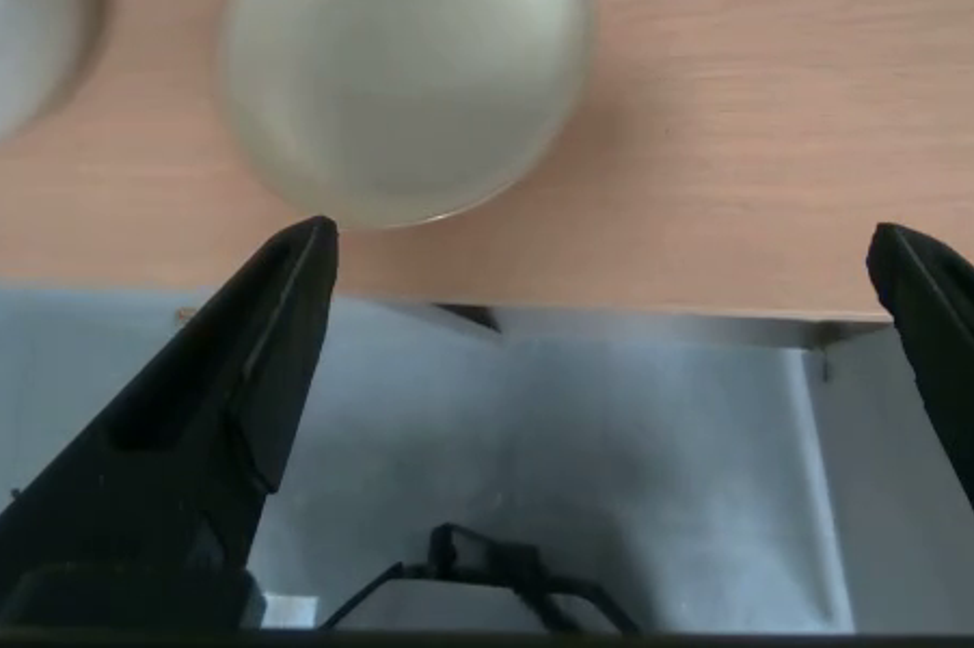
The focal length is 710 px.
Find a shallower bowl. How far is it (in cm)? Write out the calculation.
Pixel: (404, 46)
Opposite edges: (221, 49), (588, 49)
Size in pixels = 588 - 221 = 367 px
Physical size ≈ 14.7 cm
Distance from the camera = focal length · physical size / size in pixels = 710 · 14.7 / 367 = 28.4 cm
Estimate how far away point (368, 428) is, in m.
1.068
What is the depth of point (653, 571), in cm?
97.2
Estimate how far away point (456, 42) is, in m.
0.294
